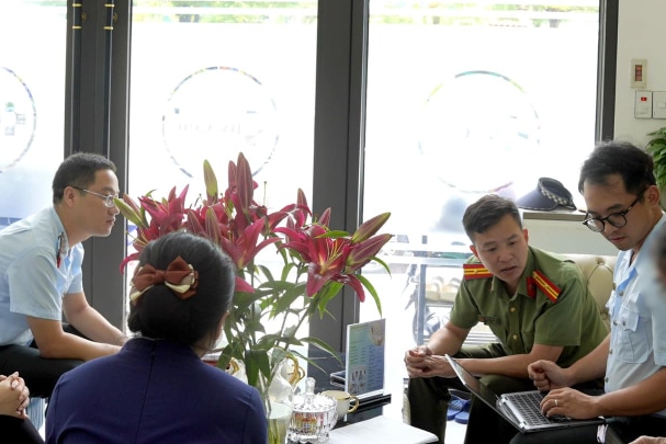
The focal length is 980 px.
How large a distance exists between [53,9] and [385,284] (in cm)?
179

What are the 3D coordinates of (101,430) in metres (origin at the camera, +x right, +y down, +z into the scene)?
(-0.29, 0.26, 1.23)

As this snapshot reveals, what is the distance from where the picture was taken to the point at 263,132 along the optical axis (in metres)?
3.98

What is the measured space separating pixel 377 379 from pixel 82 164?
3.55 ft

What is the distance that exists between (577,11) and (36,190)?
233cm

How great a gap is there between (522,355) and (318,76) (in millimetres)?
1674

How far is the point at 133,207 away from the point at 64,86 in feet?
8.37

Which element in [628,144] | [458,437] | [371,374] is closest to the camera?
[628,144]

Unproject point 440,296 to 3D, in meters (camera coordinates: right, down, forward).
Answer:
(0.44, 0.31, 4.02)

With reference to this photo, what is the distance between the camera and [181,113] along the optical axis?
158 inches

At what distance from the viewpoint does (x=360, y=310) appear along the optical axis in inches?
157

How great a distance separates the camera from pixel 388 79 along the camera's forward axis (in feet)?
12.8

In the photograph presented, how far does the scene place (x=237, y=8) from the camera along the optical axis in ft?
12.9

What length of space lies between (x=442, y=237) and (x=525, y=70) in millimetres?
737

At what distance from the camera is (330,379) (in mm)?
2488

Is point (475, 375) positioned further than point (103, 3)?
No

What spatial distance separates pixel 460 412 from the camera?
3.72 metres

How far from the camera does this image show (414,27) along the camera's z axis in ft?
12.7

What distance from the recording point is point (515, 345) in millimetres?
2698

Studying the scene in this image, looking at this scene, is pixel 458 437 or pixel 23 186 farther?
pixel 23 186

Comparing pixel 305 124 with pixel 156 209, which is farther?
pixel 305 124

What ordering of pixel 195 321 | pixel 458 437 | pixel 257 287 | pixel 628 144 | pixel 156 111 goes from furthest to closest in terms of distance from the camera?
pixel 156 111
pixel 458 437
pixel 257 287
pixel 628 144
pixel 195 321

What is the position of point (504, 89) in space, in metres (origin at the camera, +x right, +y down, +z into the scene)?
(0.67, -0.52, 3.86)
